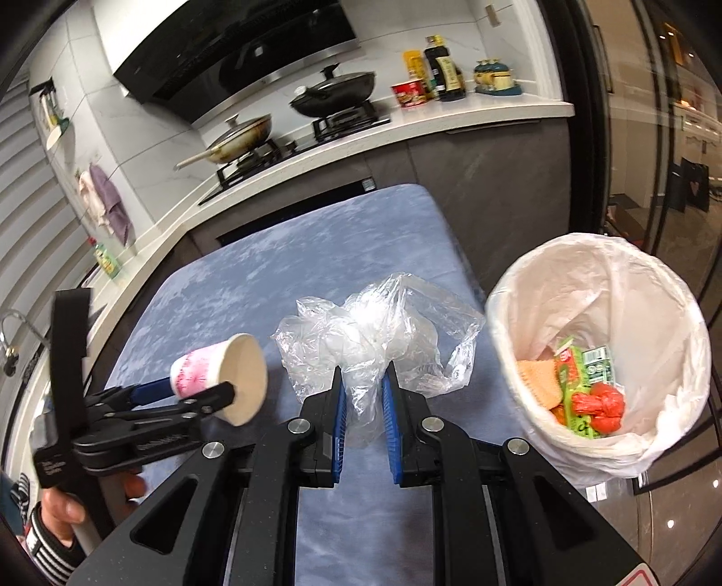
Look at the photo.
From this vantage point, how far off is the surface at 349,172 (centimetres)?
I'd say 72.4cm.
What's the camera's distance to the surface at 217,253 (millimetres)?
Maybe 581mm.
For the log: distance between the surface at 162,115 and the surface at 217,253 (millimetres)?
About 992mm apart.
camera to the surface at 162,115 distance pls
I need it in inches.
It's roughly 32.3in from the lens.
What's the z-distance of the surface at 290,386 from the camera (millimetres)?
The surface at 290,386 sits about 253mm away.
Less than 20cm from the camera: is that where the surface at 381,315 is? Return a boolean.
True
